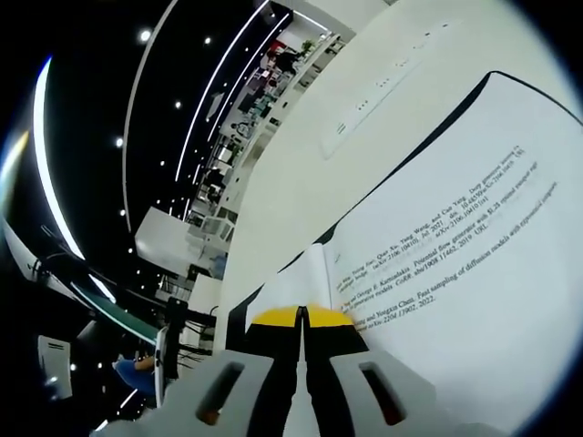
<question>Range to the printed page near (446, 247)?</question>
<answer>0.069m.</answer>
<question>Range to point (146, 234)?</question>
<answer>3.329m.</answer>
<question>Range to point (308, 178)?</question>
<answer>0.268m.</answer>
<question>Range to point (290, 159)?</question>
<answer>0.397m.</answer>
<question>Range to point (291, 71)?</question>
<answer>3.144m.</answer>
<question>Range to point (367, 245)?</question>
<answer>0.115m.</answer>
